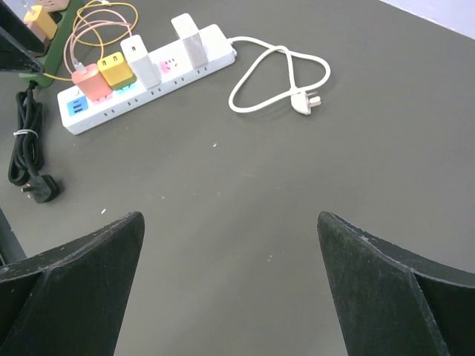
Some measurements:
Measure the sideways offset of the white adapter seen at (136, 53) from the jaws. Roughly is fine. 6in left
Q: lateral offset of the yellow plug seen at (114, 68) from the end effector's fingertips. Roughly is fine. 7in left
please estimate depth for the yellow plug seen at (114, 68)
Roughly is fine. 17in
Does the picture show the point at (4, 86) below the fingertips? no
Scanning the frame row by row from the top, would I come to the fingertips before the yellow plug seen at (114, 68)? no
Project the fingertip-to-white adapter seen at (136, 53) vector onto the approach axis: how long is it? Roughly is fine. 13in
